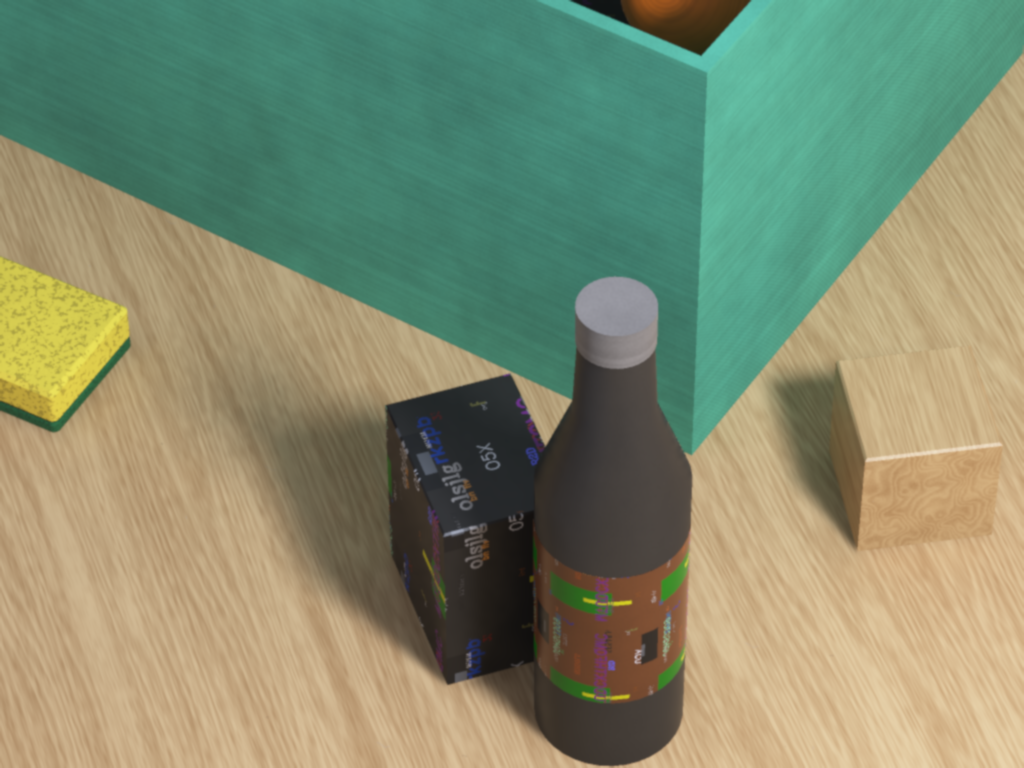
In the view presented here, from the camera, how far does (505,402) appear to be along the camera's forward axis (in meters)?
1.638

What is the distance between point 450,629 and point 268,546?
0.370 ft

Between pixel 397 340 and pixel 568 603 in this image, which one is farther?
pixel 397 340

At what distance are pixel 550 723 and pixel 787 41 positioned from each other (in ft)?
0.946

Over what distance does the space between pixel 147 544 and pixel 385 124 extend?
20.1 centimetres

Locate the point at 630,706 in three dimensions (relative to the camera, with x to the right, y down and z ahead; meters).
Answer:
(0.046, 0.126, 1.604)

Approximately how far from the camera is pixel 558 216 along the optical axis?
1.691 meters

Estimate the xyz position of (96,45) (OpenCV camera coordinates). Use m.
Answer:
(-0.182, -0.148, 1.795)

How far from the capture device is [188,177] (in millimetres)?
1819

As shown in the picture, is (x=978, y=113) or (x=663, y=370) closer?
(x=663, y=370)

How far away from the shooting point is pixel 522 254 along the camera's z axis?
5.644 ft

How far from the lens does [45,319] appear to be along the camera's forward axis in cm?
176.6

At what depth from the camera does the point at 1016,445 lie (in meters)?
1.747

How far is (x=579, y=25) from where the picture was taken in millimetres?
1607

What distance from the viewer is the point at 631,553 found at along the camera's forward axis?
1.537 meters

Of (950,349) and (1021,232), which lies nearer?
(950,349)

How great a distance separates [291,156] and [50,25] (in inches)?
5.08
